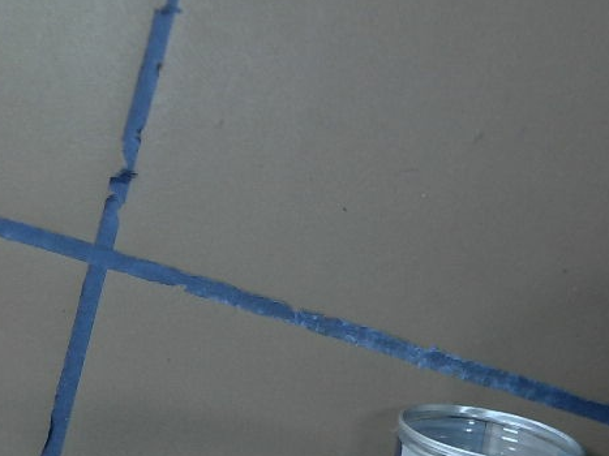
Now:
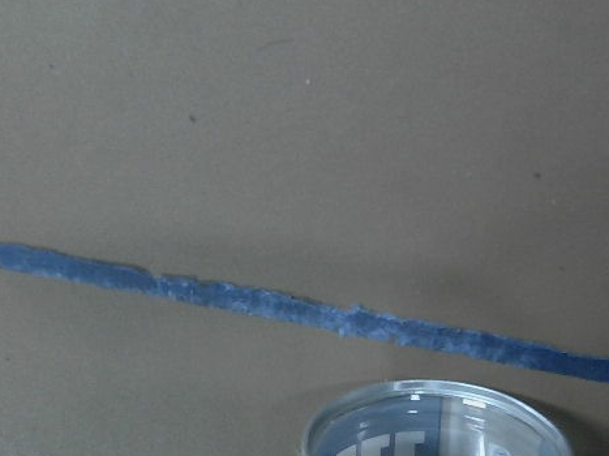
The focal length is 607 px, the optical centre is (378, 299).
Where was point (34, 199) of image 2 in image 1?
[224, 248]
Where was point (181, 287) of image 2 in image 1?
[312, 319]
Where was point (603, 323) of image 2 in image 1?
[604, 378]
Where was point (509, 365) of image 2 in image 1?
[537, 402]
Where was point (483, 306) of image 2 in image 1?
[522, 356]
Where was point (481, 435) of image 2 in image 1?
[513, 451]
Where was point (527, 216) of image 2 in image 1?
[557, 297]
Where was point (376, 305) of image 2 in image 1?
[447, 348]
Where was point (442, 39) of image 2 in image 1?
[511, 181]
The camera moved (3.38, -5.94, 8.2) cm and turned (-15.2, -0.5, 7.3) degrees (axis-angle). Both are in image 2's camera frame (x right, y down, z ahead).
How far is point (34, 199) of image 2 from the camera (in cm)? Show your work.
Same point in image 1: (224, 248)
Lens distortion: small
Corrected for the turn = (224, 248) rotated by (15.2, 0.5, -7.3) degrees = (205, 100)
Parallax in x = 205 − 34 = 171 px
Pixels from centre = 205 − 378 = -173 px
Depth = (focal length × move right − pixels from centre × move ahead) ÷ parallax = (607 × 3.38 − (-173) × 8.2) ÷ 171 = (2051.66 − (-1418.6)) ÷ 171 = 3470.26 ÷ 171 = 20.3 cm
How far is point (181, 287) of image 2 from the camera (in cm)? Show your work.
Same point in image 1: (312, 319)
Lens distortion: small
Corrected for the turn = (312, 319) rotated by (15.2, 0.5, -7.3) degrees = (308, 164)
Parallax in x = 308 − 181 = 127 px
Pixels from centre = 308 − 378 = -70 px
Depth = (focal length × move right − pixels from centre × move ahead) ÷ parallax = (607 × 3.38 − (-70) × 8.2) ÷ 127 = (2051.66 − (-574)) ÷ 127 = 2625.66 ÷ 127 = 20.7 cm
